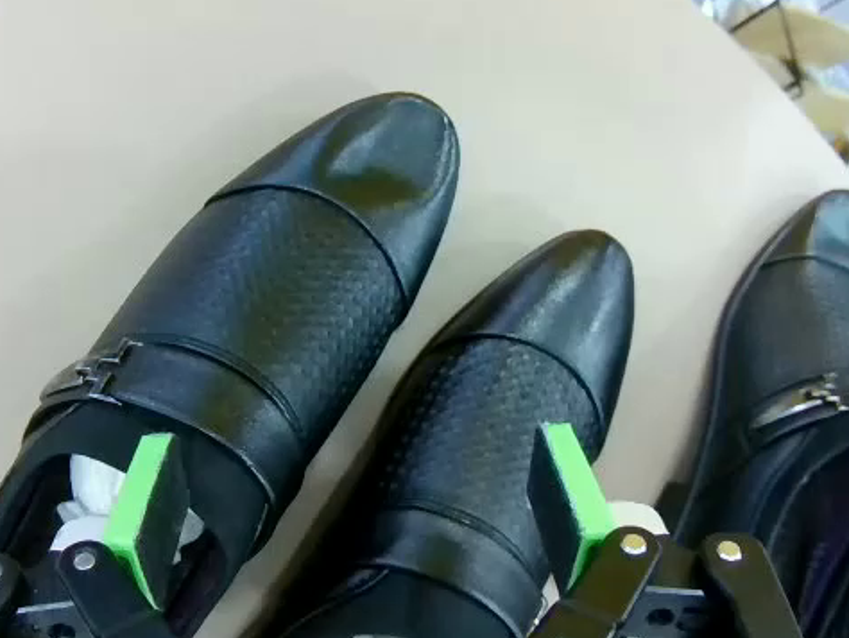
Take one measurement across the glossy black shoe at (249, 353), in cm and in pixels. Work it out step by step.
True span ≈ 8.1 cm
Edge pixels: (139, 285), (343, 411)
Span in pixels = √((343 - 139)² + (411 - 285)²) = 240 px
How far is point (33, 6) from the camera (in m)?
0.26
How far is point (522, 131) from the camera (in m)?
0.29
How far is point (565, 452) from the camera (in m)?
0.12
